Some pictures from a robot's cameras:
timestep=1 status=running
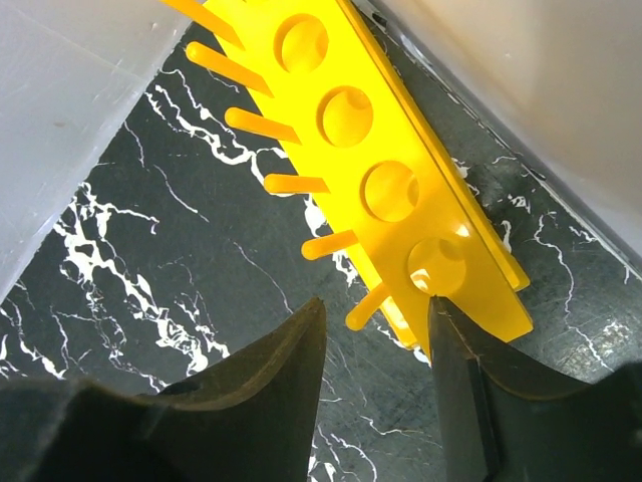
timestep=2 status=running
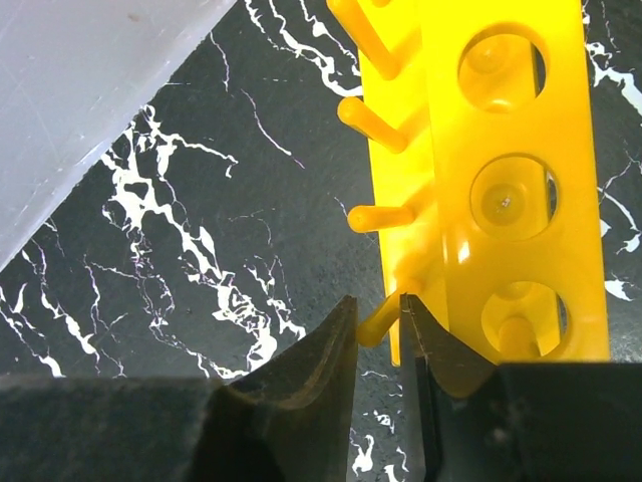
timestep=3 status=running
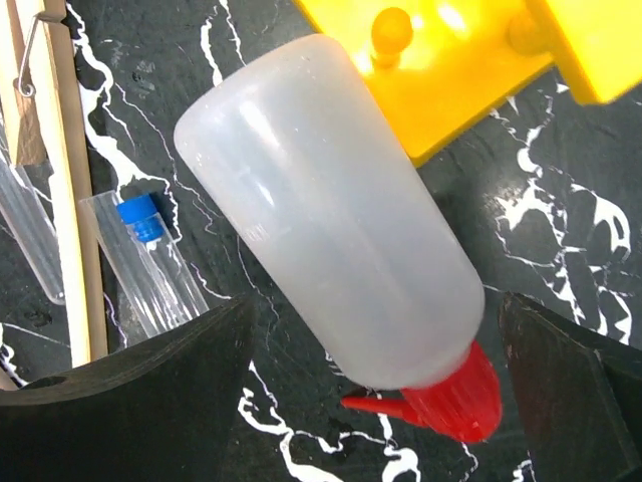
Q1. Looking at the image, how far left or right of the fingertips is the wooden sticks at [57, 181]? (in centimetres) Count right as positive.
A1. -11.2

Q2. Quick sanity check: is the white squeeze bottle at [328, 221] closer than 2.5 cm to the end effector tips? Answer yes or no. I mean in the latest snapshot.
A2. No

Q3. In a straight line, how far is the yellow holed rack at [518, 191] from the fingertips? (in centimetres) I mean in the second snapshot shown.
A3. 6.3

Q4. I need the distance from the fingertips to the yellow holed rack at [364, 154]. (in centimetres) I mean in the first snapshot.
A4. 5.1

